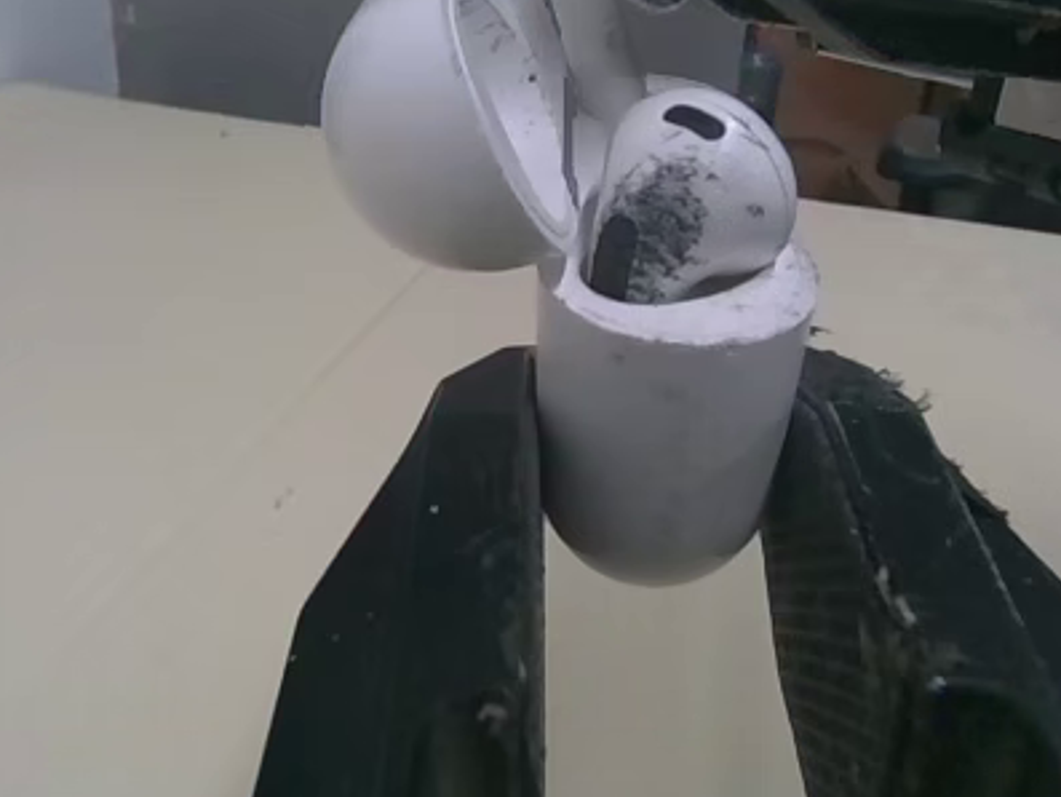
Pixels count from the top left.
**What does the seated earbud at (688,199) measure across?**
13 millimetres.

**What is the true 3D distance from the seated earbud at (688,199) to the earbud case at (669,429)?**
16 millimetres.

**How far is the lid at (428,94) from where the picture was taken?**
70 millimetres.

